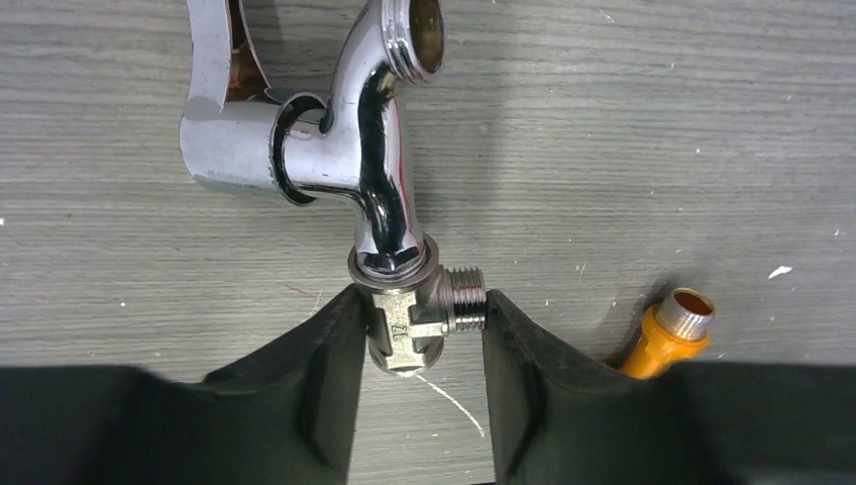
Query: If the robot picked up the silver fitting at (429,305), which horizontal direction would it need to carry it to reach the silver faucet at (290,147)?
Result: left
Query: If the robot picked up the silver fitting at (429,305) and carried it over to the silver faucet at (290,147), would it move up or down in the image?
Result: up
